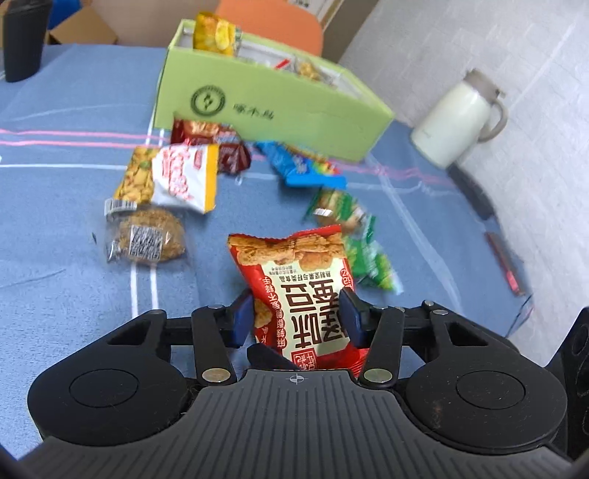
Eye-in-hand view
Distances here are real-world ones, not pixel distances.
The vector from the point at <172, 195> to the point at <196, 307> has a length of 7.8 cm.
When the point at <92, 64> and the point at <297, 291> are compared by distance to the camera, the closer is the point at <297, 291>.
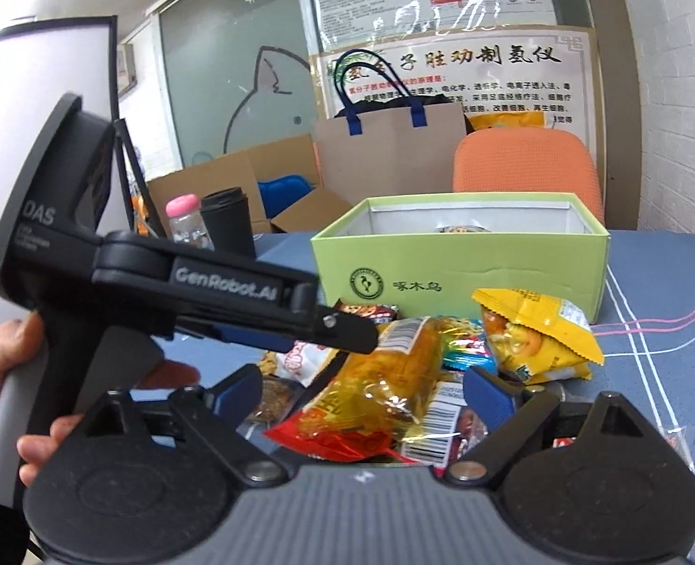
The vector from the point at <162, 229> to the point at <292, 33> has a length of 88.9 cm.
When the point at <518, 214> and the point at <155, 86> are compared by distance to the camera, the closer is the point at <518, 214>.
